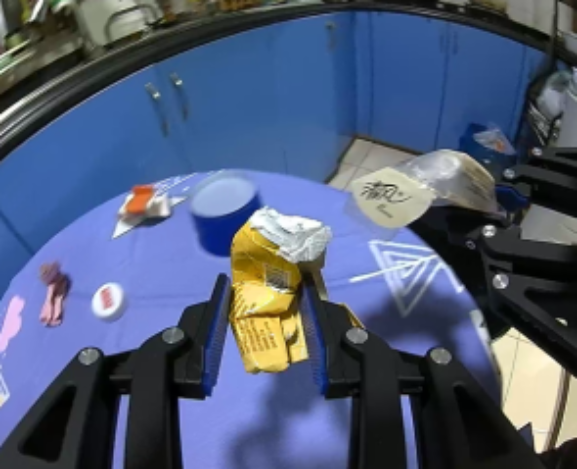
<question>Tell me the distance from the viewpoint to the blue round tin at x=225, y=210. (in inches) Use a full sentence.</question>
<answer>The camera sees the blue round tin at x=225, y=210 at a depth of 9.7 inches.</answer>
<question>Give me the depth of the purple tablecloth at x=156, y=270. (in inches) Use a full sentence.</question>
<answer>The photo places the purple tablecloth at x=156, y=270 at a depth of 10.6 inches.</answer>
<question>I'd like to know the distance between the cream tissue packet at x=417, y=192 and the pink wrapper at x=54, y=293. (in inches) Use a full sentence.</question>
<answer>The real-world distance between the cream tissue packet at x=417, y=192 and the pink wrapper at x=54, y=293 is approximately 14.1 inches.</answer>
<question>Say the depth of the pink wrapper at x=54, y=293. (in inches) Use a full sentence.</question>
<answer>The photo places the pink wrapper at x=54, y=293 at a depth of 9.4 inches.</answer>
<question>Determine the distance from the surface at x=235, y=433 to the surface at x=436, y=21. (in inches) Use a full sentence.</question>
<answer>A straight line from the surface at x=235, y=433 to the surface at x=436, y=21 would be 55.3 inches long.</answer>
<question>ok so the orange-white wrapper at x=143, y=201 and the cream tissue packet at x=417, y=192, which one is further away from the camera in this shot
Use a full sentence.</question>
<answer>Comparing how far the orange-white wrapper at x=143, y=201 and the cream tissue packet at x=417, y=192 are from the camera, the farther is the orange-white wrapper.</answer>
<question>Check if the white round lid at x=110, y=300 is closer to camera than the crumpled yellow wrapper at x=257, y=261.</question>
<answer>No.</answer>
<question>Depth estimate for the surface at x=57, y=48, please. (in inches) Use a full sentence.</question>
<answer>The distance between the camera and the surface at x=57, y=48 comes out to 20.2 inches.</answer>
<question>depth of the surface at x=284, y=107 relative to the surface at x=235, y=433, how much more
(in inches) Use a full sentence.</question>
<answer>Behind the surface at x=235, y=433, at a greater camera distance, sits the surface at x=284, y=107, by 25.5 inches.</answer>
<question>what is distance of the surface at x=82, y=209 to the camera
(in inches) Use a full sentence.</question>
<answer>The distance between the camera and the surface at x=82, y=209 comes out to 15.4 inches.</answer>
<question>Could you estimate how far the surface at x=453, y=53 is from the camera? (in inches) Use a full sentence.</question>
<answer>The camera is separated from the surface at x=453, y=53 by 34.8 inches.</answer>
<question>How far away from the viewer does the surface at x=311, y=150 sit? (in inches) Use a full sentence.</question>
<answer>The range from the camera to the surface at x=311, y=150 is 41.8 inches.</answer>
